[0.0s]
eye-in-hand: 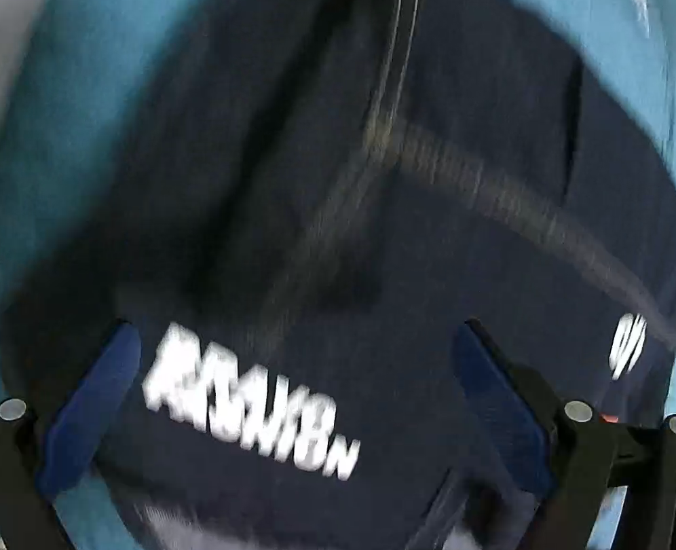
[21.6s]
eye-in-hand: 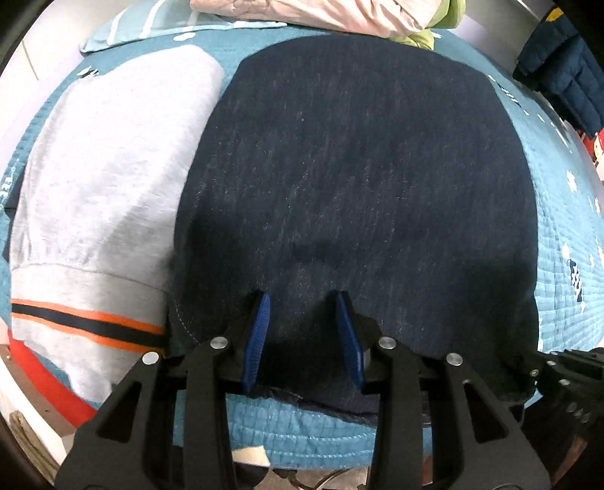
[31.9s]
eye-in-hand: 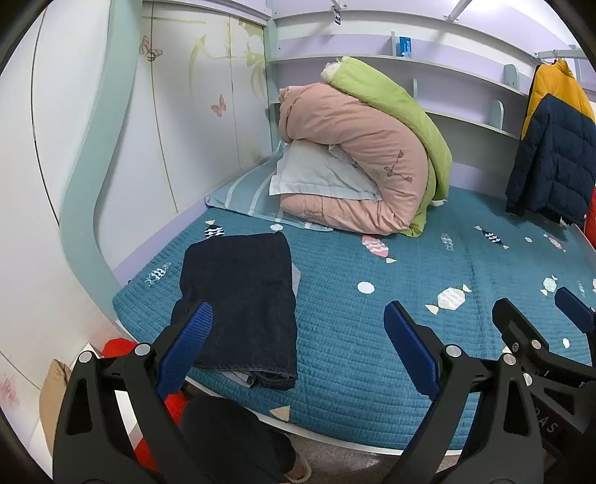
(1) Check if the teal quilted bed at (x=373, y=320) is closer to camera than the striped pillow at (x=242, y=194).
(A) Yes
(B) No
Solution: (A)
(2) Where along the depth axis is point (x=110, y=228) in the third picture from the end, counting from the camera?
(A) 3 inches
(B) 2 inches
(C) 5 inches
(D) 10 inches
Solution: (C)
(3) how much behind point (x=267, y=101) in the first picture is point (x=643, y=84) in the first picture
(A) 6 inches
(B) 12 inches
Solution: (A)
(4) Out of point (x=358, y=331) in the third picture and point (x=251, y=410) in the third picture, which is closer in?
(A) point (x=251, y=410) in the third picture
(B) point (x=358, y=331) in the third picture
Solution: (A)
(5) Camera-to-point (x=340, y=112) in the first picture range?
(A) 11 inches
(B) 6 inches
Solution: (B)
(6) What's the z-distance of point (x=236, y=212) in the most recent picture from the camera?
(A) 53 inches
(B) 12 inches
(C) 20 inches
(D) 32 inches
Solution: (D)
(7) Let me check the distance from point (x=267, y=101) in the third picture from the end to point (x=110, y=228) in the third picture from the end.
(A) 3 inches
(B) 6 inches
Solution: (A)
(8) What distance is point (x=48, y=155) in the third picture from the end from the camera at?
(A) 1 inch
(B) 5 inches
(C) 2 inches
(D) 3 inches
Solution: (B)
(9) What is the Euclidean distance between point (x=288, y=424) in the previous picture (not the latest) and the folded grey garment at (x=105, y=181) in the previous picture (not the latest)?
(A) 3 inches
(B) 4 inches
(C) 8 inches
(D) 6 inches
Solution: (C)
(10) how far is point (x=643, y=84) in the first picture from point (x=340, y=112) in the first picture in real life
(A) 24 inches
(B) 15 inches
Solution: (B)
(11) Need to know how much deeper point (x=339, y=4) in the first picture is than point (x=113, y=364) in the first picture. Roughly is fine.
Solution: 2 inches
